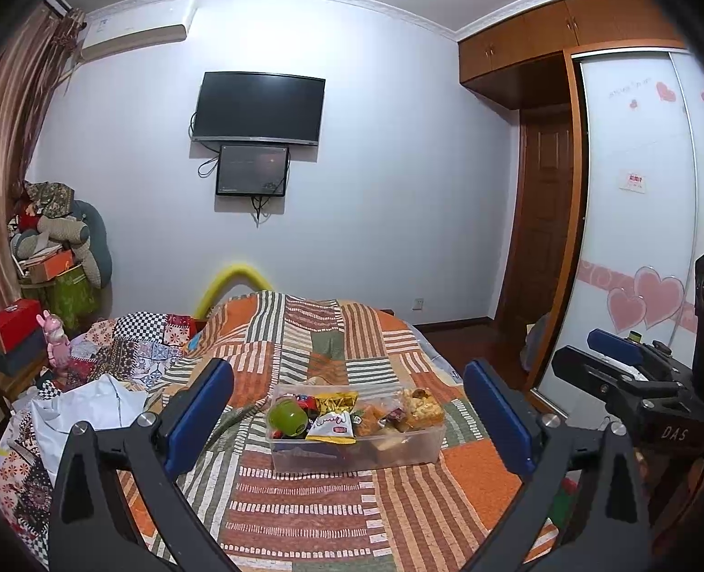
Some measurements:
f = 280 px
[request] From this vantage point, how far off is the golden pastry pack at x=422, y=405, in cm? Roughly is fine. Tell me briefly.
[reply] It's about 38 cm away.
[request] Next: the white-and-yellow snack bag at x=334, y=426 or the wooden door at x=544, y=213, which is closer to the camera? Tell me briefly.
[reply] Pretty sure it's the white-and-yellow snack bag.
[request] Is it the green cup at x=285, y=417 or the surface at x=233, y=235 that's farther from the camera? Tell me briefly.
[reply] The surface at x=233, y=235 lies farther out.
[request] distance camera the quilt-covered bed at x=313, y=509
In cm, please. Roughly is fine. Tell me briefly.
[reply] I'd estimate 28 cm.
[request] Is the surface at x=347, y=81 nearer the camera than the surface at x=510, y=173, or is it the reverse? Tell me briefly.
[reply] Going with the surface at x=347, y=81.
[request] I need to know which of the surface at x=501, y=338 and the surface at x=216, y=481 is farther from the camera. Tell me briefly.
[reply] It would be the surface at x=501, y=338.
[request] How far away does the surface at x=284, y=227 sit from the point where this was shot, in cm? Roughly is fine. Tell me briefly.
[reply] About 161 cm.
